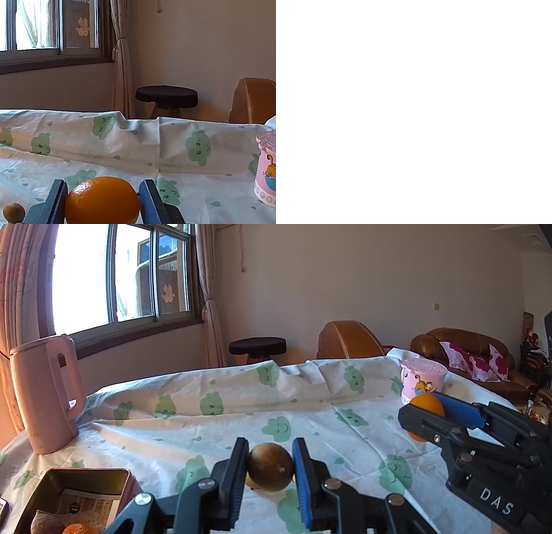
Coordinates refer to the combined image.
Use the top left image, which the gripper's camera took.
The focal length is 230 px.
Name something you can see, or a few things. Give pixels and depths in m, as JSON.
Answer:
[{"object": "orange", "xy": [101, 209], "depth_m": 0.096}]

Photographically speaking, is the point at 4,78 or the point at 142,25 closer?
the point at 4,78

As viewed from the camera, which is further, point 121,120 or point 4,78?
point 4,78

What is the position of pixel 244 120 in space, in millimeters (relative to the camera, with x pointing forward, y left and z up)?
(1229, -626, -43)

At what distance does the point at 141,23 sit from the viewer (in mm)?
2506

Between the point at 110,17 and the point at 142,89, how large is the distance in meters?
0.873

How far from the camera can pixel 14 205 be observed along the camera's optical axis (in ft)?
0.699

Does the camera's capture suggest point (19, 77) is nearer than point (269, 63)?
Yes

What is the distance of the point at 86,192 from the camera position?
10.2 cm

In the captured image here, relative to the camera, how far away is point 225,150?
362 mm

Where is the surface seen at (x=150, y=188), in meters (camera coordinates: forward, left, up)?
(0.107, -0.007, -0.037)

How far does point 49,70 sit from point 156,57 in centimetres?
128.6

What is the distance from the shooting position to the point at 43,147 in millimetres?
393

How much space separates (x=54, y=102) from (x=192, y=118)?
58.70 inches

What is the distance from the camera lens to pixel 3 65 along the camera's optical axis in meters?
1.273

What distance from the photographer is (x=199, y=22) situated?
2245mm

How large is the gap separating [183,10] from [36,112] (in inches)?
89.14

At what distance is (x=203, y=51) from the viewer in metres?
2.298
